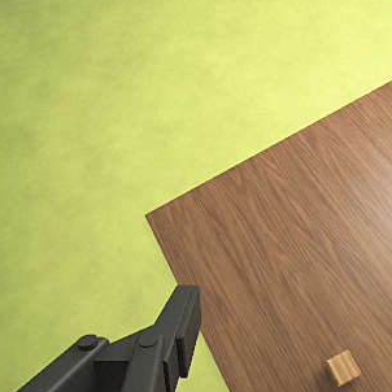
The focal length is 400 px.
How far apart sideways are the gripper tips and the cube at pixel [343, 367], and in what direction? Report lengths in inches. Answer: Right: 2.3 inches.
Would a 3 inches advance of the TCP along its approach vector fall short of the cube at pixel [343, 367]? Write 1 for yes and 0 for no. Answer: 1
